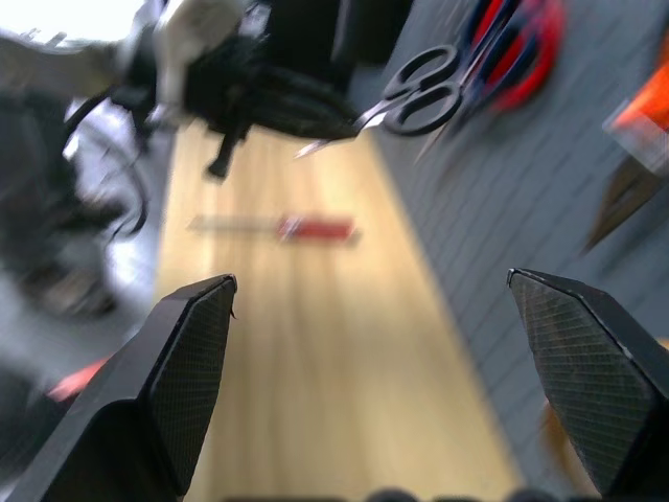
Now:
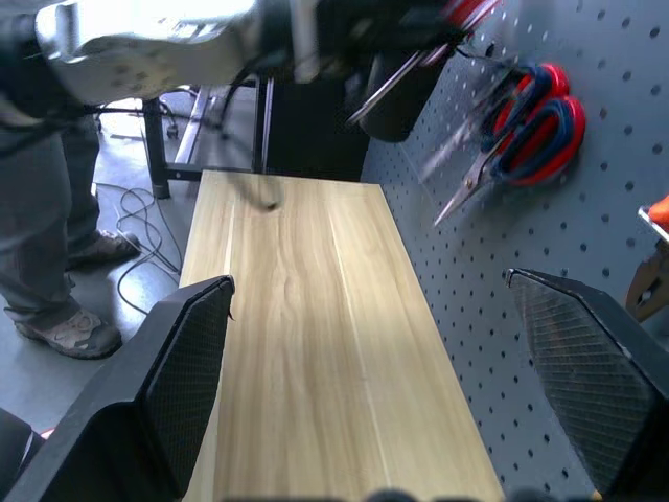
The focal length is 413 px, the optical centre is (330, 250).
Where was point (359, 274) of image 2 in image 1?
[344, 212]
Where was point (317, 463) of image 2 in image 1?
[308, 390]
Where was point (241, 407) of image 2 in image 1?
[233, 342]
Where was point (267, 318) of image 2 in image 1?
[253, 258]
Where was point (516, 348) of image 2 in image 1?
[497, 271]
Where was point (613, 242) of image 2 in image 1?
[589, 155]
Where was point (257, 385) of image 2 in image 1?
[247, 321]
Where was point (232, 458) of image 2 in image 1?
[226, 389]
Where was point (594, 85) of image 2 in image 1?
out of view
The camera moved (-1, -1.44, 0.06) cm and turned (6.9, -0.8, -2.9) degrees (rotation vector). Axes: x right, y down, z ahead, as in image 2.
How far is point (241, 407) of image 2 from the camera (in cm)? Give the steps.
In image 1: (233, 342)
Lens distortion: small
With the camera's turn undone = (233, 342) rotated by (-6.9, 0.8, 2.9) degrees = (230, 390)
Shift in y = 390 - 407 = -17 px
Pixels from centre = 390 - 250 = 140 px
Depth = (focal length * move down - pixels from centre * move ahead) / shift = (413 * (-1.44) - 140 * 0.06) / (-17) = (-594.72 - 8.4) / (-17) = -603.12 / (-17) = 35.5 cm
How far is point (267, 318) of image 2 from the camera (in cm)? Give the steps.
In image 1: (253, 258)
Lens distortion: small
With the camera's turn undone = (253, 258) rotated by (-6.9, 0.8, 2.9) degrees = (257, 304)
Shift in y = 304 - 318 = -14 px
Pixels from centre = 304 - 250 = 54 px
Depth = (focal length * move down - pixels from centre * move ahead) / shift = (413 * (-1.44) - 54 * 0.06) / (-14) = (-594.72 - 3.24) / (-14) = -597.96 / (-14) = 42.7 cm
